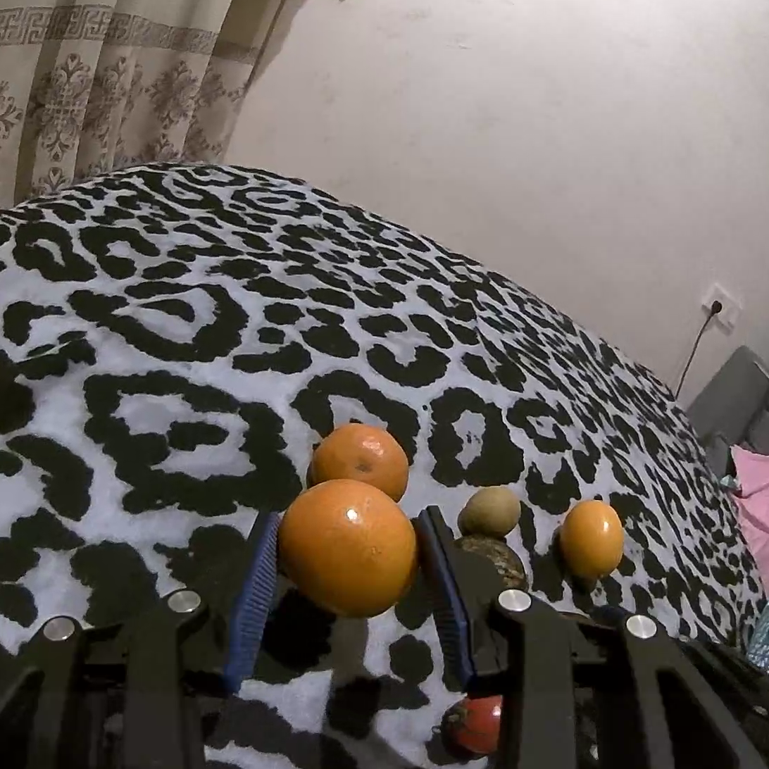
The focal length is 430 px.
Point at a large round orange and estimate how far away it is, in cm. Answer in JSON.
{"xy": [347, 541], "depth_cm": 10.5}
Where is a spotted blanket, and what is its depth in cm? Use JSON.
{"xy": [81, 398], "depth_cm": 15.8}
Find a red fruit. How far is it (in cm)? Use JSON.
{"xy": [472, 723], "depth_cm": 11.6}
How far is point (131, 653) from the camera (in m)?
0.06
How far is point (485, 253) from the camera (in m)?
1.08
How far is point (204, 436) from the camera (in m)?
0.18
